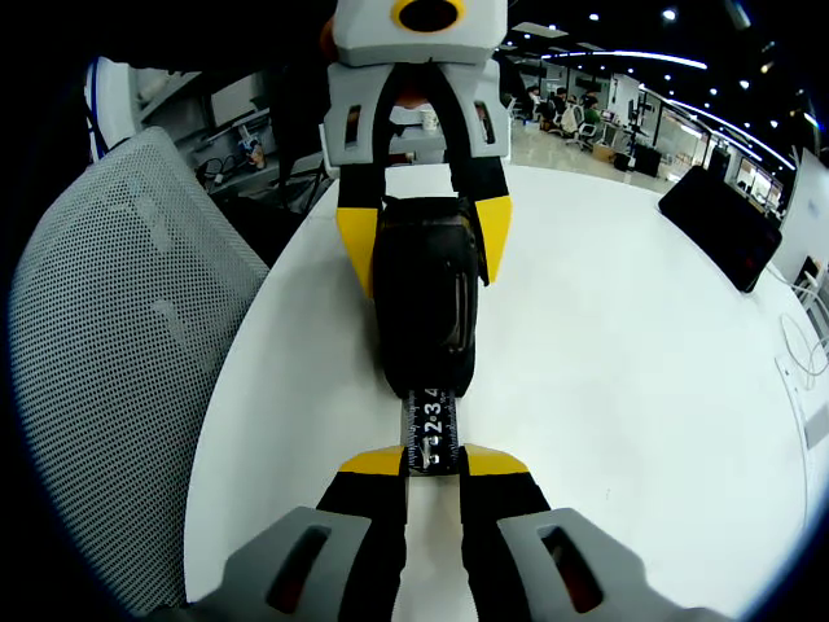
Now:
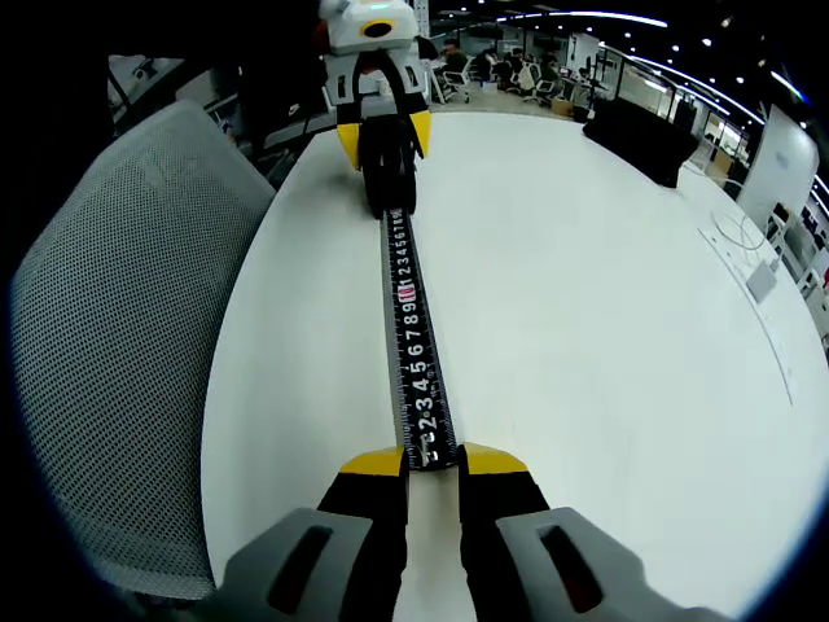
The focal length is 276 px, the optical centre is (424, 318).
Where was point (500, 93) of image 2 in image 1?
[542, 134]
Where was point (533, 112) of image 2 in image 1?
[574, 157]
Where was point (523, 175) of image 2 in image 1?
[617, 302]
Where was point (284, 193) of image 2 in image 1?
[276, 279]
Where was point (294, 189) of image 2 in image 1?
[289, 276]
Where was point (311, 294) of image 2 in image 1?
hidden
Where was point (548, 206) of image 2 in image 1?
[650, 375]
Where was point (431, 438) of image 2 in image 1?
moved
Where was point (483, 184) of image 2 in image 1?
[568, 325]
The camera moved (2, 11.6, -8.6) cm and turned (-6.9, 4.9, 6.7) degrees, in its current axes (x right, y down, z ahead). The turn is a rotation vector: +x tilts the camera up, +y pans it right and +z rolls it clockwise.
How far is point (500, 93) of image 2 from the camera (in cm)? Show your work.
In image 1: (542, 134)
Lens distortion: too large to triangulate
Depth by eye ≈ 364.1 cm
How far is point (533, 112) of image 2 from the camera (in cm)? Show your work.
In image 1: (574, 157)
Lens distortion: too large to triangulate
Depth by eye ≈ 300.2 cm
